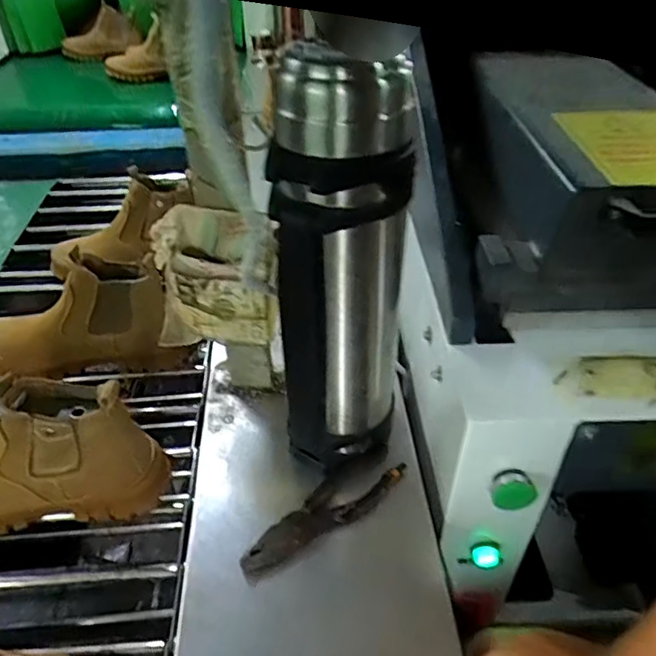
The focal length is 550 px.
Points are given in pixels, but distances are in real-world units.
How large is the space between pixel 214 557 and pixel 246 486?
0.086m

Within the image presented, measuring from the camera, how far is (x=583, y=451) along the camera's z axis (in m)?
0.484

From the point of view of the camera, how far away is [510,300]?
0.518 m

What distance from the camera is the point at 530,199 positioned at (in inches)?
21.53

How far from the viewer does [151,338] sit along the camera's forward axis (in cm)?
73.7

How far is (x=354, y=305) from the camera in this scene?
48.5 cm

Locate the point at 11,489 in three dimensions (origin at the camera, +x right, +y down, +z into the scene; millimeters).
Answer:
(-324, 165, 565)

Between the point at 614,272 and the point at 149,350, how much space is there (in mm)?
564

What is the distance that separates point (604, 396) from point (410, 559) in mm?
237

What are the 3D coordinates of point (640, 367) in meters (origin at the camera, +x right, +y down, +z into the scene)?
(0.286, 0.036, 0.506)

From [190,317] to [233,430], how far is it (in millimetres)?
158

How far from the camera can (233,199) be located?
0.508m

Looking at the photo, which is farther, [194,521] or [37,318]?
[37,318]

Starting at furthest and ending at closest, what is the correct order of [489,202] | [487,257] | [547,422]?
[489,202] > [487,257] > [547,422]

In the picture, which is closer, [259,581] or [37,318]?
[259,581]

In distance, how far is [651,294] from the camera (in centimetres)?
52.8

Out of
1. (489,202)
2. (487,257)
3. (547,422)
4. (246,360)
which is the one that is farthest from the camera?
(246,360)

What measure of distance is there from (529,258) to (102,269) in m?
0.520

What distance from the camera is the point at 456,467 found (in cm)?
50.7

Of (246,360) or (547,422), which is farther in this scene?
(246,360)

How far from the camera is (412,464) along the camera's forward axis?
1.924 ft

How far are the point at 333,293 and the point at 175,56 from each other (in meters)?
0.229

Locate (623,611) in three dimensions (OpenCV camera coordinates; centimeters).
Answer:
(39.0, 37.5, 72.9)
